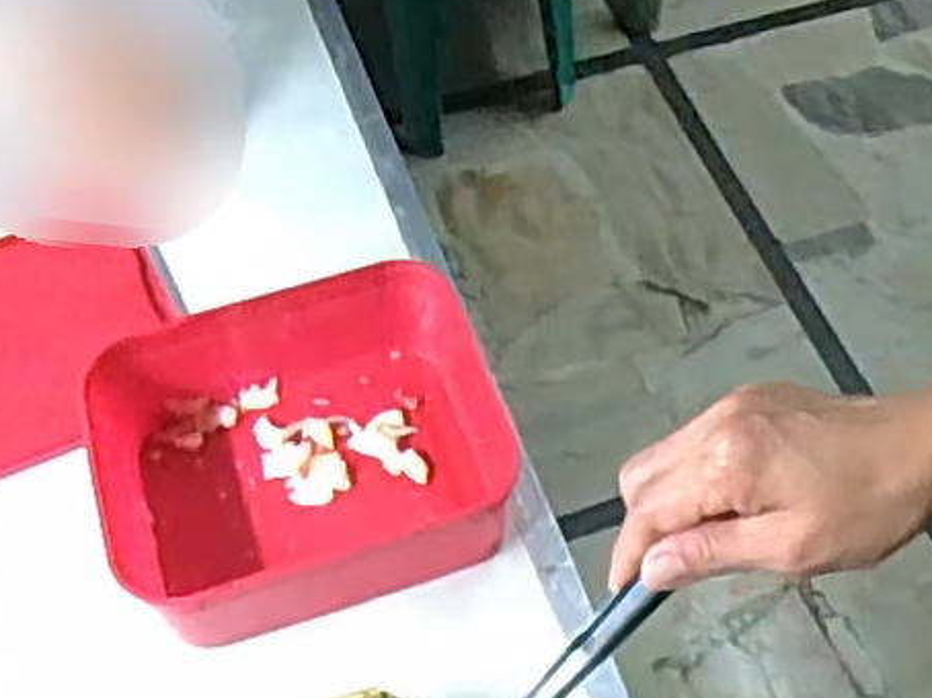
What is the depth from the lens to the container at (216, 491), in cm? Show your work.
Edge pixels: (98, 519), (503, 396)
Physical size across the view ≈ 21.5 cm
Size in pixels = √((503 − 98)² + (519 − 396)²) = 423 px
Focal length ≈ 1250 px
Distance from the camera = focal length × physical size / size in pixels = 1250 × 21.5 / 423 = 63.5 cm
